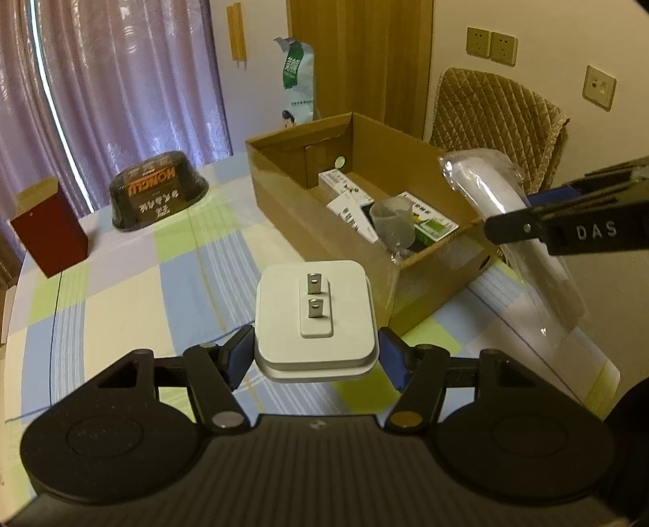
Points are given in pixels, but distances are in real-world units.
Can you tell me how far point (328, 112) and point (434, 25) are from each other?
0.489 m

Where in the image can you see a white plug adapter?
(314, 319)

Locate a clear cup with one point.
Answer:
(392,220)

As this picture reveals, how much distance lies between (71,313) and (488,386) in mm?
526

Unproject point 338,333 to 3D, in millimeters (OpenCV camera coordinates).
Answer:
(6, 31, 134)

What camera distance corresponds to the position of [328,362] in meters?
0.128

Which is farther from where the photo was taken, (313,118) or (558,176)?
(558,176)

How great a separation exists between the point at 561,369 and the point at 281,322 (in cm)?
35.8

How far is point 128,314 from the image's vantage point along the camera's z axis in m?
0.358

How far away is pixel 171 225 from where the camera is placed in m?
0.493

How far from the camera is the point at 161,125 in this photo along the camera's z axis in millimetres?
1194

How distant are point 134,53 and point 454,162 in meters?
1.437

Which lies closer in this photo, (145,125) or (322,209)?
(322,209)

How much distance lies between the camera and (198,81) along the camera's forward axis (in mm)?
1139

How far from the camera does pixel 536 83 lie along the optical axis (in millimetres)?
539

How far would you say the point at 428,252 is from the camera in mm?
244

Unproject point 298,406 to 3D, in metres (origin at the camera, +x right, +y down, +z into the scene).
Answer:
(-0.025, 0.143, 0.280)

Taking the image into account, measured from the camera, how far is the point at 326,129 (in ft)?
1.603

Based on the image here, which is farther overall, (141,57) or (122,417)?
(141,57)
